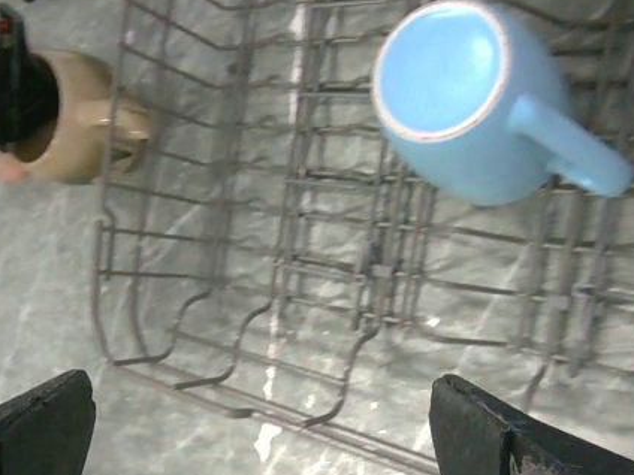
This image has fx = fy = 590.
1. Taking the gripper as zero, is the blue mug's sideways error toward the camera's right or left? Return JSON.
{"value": "right"}
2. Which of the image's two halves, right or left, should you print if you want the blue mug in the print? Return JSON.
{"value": "right"}
